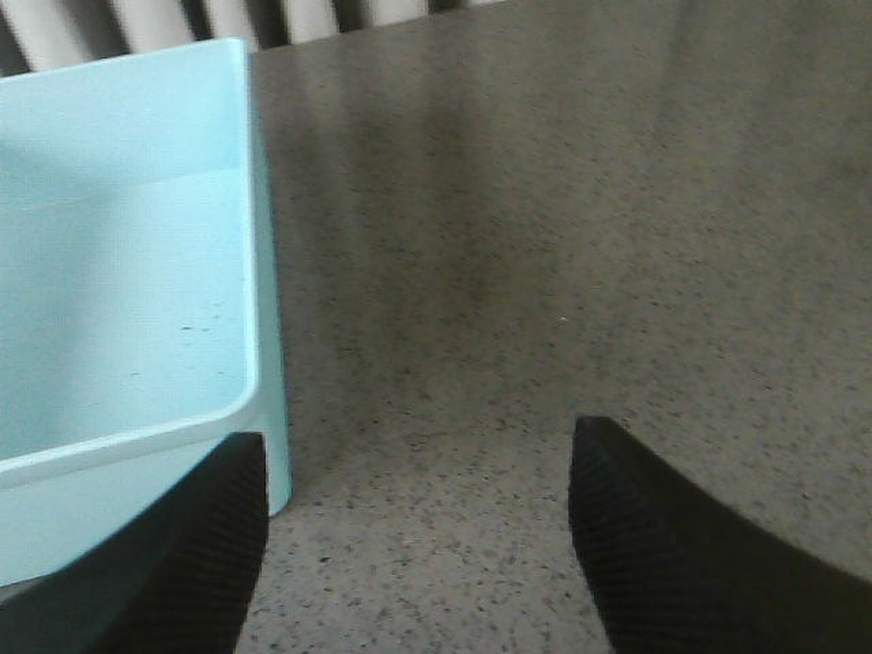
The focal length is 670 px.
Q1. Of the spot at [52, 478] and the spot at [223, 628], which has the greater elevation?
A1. The spot at [223, 628].

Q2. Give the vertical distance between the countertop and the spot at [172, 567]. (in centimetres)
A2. 23.3 cm.

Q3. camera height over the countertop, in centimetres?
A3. 30.8 cm.

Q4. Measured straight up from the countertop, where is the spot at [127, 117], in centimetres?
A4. 6.1 cm.

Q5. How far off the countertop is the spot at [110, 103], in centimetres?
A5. 7.3 cm.

